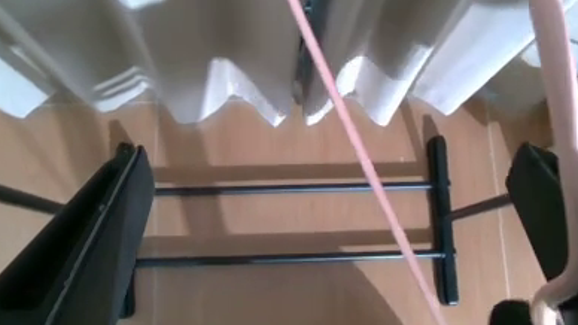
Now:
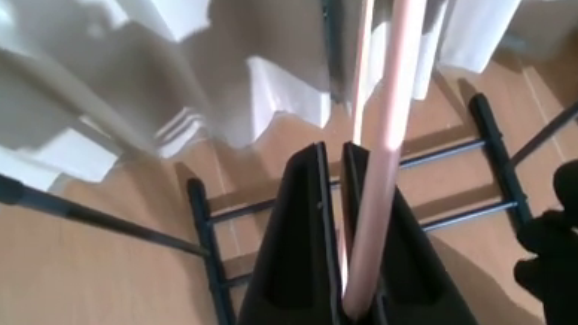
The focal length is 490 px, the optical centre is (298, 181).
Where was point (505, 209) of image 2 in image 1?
[432, 258]
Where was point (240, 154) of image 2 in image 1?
[183, 129]
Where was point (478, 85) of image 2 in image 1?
[441, 127]
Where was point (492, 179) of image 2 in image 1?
[428, 225]
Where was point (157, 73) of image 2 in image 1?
[107, 27]
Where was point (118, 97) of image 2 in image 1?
[55, 42]
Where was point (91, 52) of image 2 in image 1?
out of view
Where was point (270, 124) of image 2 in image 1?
[222, 107]
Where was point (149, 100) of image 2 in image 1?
[94, 51]
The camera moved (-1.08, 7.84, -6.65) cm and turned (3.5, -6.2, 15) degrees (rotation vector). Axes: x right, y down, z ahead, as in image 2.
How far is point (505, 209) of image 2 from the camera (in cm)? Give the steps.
Match in image 1: (432, 258)
Lens distortion: small
Corrected for the turn = (432, 258) rotated by (-3.5, 6.2, -15) degrees = (512, 246)
Parallax in y = 246 - 209 = 37 px
Pixels from centre = 246 - 181 = 65 px
Depth = (focal length × move down - pixels from centre × move ahead) / parallax = (490 × 7.84 - 65 × (-6.65)) / 37 = (3841.6 - (-432.25)) / 37 = 4273.85 / 37 = 115.5 cm
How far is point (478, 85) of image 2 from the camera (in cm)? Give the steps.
Match in image 1: (441, 127)
Lens distortion: small
Corrected for the turn = (441, 127) rotated by (-3.5, 6.2, -15) degrees = (483, 112)
Parallax in y = 112 - 85 = 27 px
Pixels from centre = 112 - 181 = -69 px
Depth = (focal length × move down - pixels from centre × move ahead) / parallax = (490 × 7.84 - (-69) × (-6.65)) / 27 = (3841.6 - 458.85) / 27 = 3382.75 / 27 = 125.3 cm
